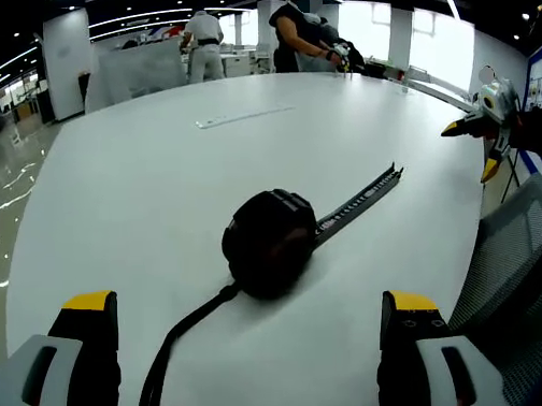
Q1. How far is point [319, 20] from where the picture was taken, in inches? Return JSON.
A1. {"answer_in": 48.1}

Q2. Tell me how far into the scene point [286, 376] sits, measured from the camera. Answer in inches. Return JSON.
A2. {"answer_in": 5.7}

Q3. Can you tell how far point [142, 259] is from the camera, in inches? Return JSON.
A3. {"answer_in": 8.8}

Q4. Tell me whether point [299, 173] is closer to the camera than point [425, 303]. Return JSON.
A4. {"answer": false}

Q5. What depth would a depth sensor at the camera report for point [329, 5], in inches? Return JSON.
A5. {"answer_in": 163.6}

